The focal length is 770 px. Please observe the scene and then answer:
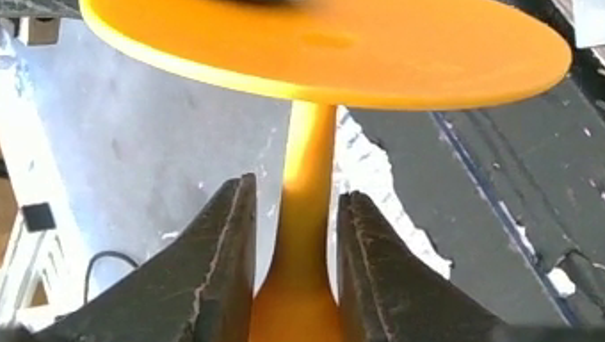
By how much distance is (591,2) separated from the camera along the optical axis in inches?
9.06

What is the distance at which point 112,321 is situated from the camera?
0.268 feet

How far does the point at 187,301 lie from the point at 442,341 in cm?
2.9

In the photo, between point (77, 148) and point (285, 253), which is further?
point (77, 148)

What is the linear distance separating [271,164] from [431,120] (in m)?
0.128

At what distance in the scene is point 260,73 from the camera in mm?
103

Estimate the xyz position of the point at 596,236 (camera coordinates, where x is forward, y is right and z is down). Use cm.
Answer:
(27.6, 10.5, 2.3)

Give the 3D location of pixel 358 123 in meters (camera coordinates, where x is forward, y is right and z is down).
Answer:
(0.368, 0.027, -0.023)

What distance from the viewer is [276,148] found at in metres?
0.428

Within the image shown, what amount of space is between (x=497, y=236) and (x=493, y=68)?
0.207m

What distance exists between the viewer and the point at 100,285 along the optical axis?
2.143 ft

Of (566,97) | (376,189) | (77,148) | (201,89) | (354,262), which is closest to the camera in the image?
(354,262)

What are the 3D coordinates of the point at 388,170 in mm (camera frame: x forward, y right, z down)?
(355, 40, -1)

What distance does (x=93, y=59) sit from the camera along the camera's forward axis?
24.65 inches

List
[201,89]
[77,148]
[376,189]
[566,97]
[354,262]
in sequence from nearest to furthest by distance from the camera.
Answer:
[354,262] < [566,97] < [376,189] < [201,89] < [77,148]

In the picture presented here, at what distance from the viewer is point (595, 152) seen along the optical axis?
27.2 cm

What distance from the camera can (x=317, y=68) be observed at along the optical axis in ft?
0.356

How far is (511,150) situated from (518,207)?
0.073 feet

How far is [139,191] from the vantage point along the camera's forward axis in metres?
0.581

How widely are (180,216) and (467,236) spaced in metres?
0.258

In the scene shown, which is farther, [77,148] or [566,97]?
[77,148]

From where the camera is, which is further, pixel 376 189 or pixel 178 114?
pixel 178 114

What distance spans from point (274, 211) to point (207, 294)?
0.344m
